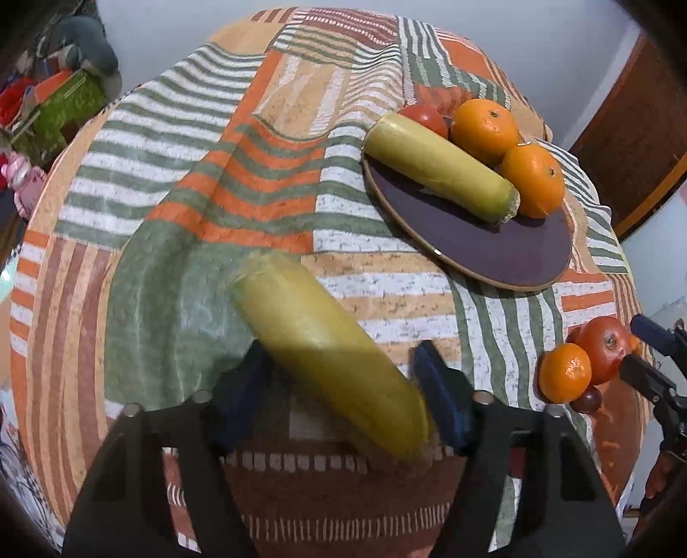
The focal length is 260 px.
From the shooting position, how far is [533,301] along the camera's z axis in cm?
14.4

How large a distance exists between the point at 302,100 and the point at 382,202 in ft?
0.528

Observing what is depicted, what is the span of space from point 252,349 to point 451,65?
0.508m

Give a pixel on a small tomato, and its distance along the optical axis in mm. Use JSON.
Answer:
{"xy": [423, 118], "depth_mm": 163}

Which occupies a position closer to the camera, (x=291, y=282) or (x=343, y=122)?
(x=291, y=282)

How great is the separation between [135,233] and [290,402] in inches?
4.84

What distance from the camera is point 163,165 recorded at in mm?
160

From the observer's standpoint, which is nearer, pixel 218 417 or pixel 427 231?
pixel 218 417

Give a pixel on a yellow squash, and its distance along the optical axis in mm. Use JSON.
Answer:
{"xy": [438, 165], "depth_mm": 149}

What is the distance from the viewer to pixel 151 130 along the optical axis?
0.156 meters

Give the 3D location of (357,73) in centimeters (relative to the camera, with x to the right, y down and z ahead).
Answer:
(1.7, -26.7, 27.2)

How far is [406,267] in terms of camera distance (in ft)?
0.462

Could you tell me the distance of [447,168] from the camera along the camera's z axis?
0.486 feet

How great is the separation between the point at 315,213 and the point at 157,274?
0.094m

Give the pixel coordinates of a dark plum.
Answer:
(589,399)

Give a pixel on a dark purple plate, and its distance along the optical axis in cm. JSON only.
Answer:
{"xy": [507, 253], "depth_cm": 15.9}

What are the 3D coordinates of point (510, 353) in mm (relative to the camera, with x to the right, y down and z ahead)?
(96, 44, 125)

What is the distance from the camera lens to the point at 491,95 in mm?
306

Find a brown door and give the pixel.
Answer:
(636,129)

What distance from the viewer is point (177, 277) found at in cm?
11.8

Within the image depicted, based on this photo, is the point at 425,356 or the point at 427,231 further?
the point at 427,231

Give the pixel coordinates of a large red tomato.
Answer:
(603, 348)

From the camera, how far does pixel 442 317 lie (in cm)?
12.9
